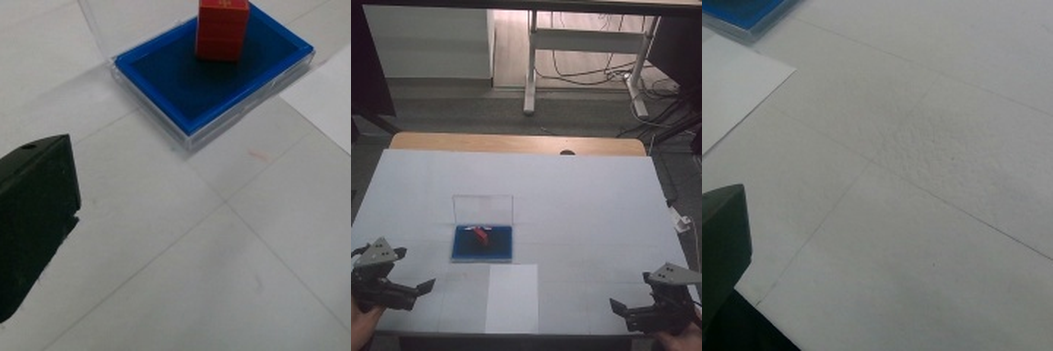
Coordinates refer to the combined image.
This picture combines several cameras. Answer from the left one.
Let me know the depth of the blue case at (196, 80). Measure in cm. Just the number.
22.2

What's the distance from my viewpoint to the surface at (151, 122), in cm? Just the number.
22.2

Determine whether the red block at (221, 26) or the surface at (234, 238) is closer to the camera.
surface at (234, 238)

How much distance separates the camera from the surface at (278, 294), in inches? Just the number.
6.5

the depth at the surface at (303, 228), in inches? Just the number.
7.2

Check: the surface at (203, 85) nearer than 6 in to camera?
no

